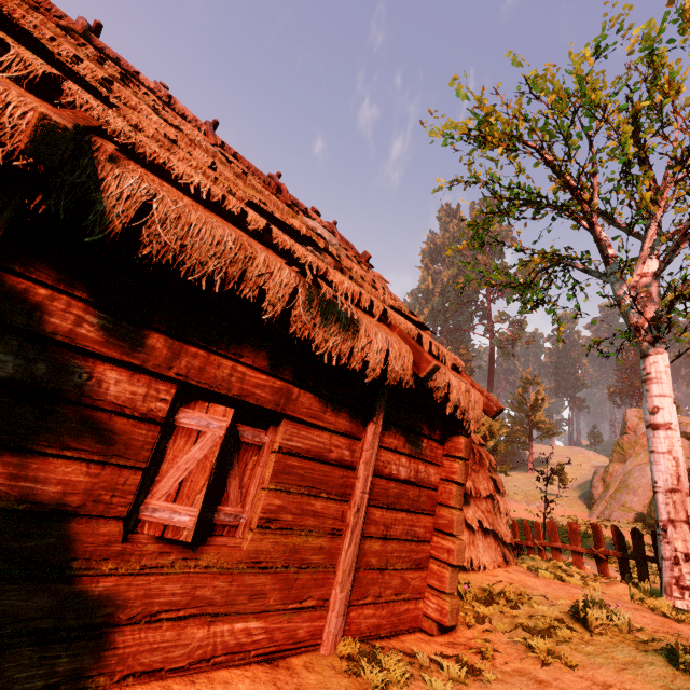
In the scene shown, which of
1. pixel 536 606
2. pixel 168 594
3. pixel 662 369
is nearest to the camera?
pixel 168 594

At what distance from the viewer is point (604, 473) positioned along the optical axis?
34750mm

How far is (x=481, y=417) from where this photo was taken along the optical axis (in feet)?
19.0

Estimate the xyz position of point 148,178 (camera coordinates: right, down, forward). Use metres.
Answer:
(-1.60, -1.35, 2.80)

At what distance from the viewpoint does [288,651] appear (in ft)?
11.4

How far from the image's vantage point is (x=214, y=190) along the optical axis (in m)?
3.44

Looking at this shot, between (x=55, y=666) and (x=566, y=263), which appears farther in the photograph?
(x=566, y=263)

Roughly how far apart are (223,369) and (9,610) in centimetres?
206

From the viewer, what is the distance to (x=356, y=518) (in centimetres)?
411

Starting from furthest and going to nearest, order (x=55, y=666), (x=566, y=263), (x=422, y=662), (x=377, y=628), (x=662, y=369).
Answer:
(x=566, y=263), (x=662, y=369), (x=377, y=628), (x=422, y=662), (x=55, y=666)

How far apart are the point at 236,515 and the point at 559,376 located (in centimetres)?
9030

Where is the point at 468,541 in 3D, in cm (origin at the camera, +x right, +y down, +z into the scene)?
(241, 384, 673)

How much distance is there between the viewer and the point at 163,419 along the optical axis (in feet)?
9.50

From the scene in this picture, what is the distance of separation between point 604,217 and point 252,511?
14.0m

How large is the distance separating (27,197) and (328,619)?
4.70 m

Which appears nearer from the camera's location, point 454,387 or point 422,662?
point 422,662

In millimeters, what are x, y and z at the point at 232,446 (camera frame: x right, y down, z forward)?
(-1111, 1005, 3402)

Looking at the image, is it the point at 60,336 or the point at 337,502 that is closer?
the point at 60,336

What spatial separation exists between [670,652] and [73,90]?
8.45 meters

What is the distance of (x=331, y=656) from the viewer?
12.0 ft

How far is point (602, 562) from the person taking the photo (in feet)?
29.8

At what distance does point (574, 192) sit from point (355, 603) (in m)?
11.1

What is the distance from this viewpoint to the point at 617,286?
9398 mm
